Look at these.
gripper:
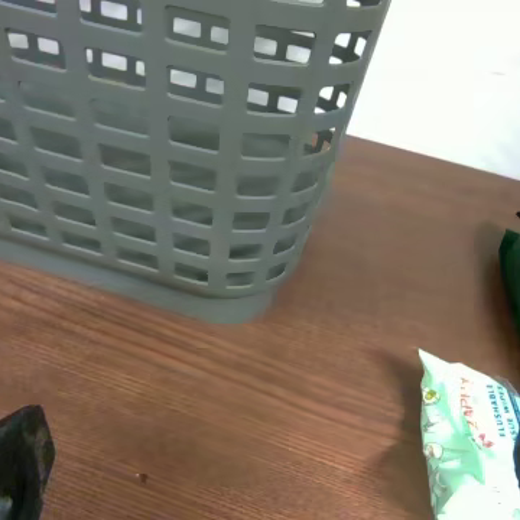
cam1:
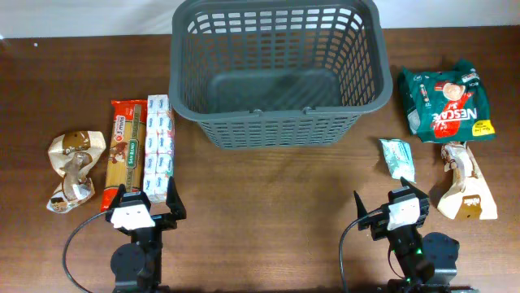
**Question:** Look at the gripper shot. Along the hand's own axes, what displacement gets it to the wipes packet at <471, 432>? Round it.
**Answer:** Right: 4 in, then down: 4 in, then forward: 4 in

